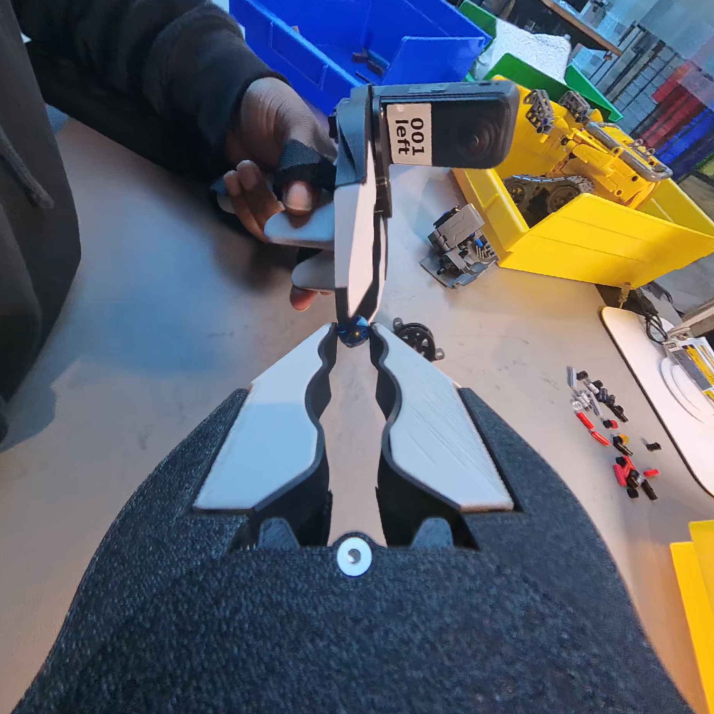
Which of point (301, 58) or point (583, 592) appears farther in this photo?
point (301, 58)

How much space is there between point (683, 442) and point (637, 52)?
19.398ft

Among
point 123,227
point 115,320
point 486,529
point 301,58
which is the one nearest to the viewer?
point 486,529

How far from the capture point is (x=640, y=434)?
296 millimetres

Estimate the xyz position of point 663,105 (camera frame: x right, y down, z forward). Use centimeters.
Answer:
(351.6, -287.2, 350.5)

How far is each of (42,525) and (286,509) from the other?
13.6cm

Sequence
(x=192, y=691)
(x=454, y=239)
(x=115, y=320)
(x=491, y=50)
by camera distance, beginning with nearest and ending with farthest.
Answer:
(x=192, y=691), (x=115, y=320), (x=454, y=239), (x=491, y=50)

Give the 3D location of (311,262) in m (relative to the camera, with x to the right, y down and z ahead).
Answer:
(-0.029, -0.061, 0.199)

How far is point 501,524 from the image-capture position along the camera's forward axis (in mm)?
60

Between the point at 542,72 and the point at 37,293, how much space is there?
68.0 centimetres

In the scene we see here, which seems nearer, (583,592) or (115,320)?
(583,592)

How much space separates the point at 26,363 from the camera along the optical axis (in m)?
0.15

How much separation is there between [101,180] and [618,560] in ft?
1.49

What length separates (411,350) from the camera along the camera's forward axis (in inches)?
4.45

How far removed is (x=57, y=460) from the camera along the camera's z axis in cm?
14.0

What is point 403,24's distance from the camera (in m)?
0.48

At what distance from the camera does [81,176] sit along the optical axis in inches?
8.49

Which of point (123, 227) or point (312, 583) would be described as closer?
point (312, 583)

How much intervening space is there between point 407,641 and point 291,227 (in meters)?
0.17

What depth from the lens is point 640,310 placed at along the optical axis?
0.42 metres

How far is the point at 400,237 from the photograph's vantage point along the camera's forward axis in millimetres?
315

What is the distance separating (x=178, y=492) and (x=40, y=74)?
1.125 feet

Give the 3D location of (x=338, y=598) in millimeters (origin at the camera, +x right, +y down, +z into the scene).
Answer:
(-3, 36, 47)
